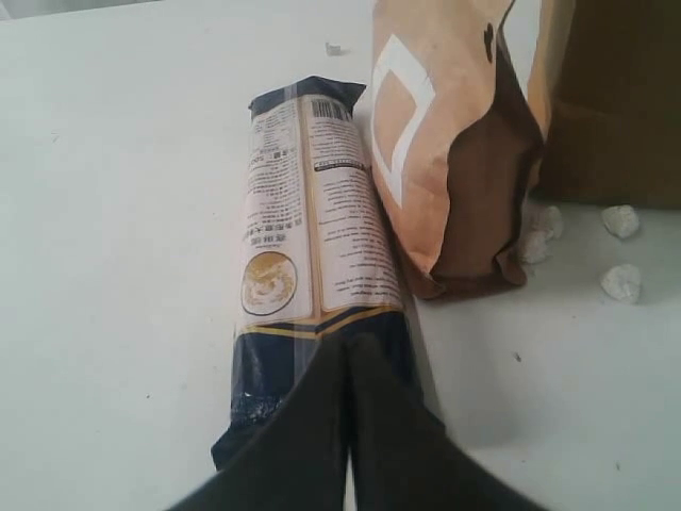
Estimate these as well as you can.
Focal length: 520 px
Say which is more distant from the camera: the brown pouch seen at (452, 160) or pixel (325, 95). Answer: pixel (325, 95)
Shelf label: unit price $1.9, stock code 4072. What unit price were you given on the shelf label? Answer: $1.9
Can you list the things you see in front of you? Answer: I see a navy and white printed package, a brown paper bag, part of a brown box-like object, some small whitish lumps and a dark gripper.
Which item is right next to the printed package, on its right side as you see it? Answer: The brown paper bag
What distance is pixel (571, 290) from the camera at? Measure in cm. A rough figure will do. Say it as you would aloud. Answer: twenty-eight centimetres
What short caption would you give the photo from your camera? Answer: Packages on a white surface
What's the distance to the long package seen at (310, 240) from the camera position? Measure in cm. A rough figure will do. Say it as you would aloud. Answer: twenty-nine centimetres
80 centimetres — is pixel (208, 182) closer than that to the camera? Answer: yes
